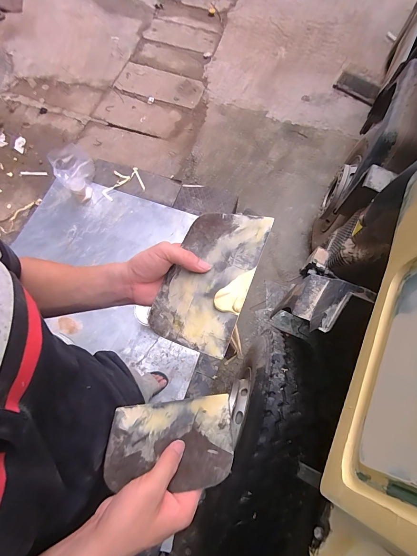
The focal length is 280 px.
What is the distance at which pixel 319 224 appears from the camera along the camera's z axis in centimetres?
229.7

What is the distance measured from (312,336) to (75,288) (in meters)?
1.958

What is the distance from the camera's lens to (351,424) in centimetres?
49.1

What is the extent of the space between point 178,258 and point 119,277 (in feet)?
0.269

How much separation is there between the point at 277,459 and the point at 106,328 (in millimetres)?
928

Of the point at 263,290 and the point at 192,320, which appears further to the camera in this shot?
the point at 263,290

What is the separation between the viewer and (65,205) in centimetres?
158.9

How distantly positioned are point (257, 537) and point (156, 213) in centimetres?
151.5

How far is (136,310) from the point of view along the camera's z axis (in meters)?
1.267

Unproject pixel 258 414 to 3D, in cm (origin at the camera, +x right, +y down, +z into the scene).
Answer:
(19.5, 53.6, 110.6)

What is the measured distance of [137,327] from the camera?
1.422 meters

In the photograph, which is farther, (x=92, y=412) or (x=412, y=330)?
(x=412, y=330)

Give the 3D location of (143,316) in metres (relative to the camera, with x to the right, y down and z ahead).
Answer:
(-0.293, 0.172, 1.263)

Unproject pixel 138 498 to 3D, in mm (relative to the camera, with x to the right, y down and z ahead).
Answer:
(-68, 213, 273)

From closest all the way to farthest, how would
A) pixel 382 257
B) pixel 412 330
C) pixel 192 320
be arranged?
pixel 192 320 → pixel 412 330 → pixel 382 257

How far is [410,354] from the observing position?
441 millimetres

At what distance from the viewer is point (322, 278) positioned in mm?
1141

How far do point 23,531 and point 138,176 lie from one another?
5.440 ft

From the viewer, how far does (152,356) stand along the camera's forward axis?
1.380 metres

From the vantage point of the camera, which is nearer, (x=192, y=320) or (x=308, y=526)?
(x=192, y=320)

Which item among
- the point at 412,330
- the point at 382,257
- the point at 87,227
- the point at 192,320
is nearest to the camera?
the point at 192,320

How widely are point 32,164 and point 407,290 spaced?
9.276 feet

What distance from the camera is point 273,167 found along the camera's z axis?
2.647 m
